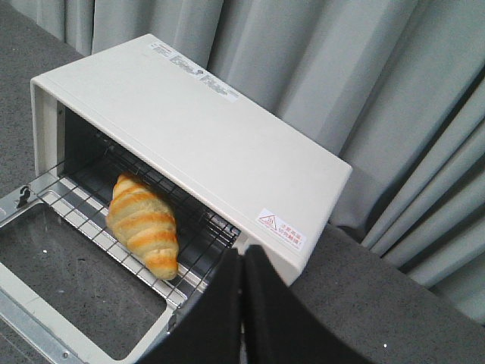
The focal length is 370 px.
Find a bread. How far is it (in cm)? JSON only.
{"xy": [140, 219], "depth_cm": 43.6}
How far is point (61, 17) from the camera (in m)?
0.764
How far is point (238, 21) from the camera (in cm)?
62.5
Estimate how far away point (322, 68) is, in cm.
58.4
